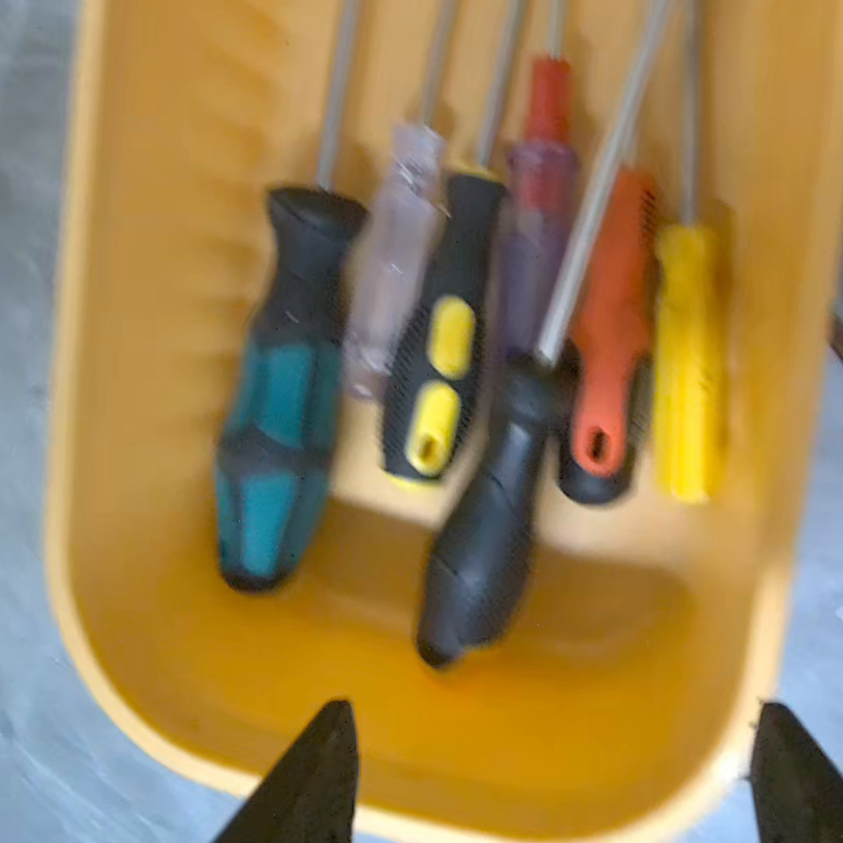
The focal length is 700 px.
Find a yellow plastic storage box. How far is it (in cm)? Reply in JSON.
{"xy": [538, 758], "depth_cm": 17.7}
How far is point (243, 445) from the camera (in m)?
0.196
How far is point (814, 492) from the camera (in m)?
0.199
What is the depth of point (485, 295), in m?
0.196
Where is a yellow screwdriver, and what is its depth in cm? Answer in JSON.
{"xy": [690, 361], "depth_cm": 17.8}
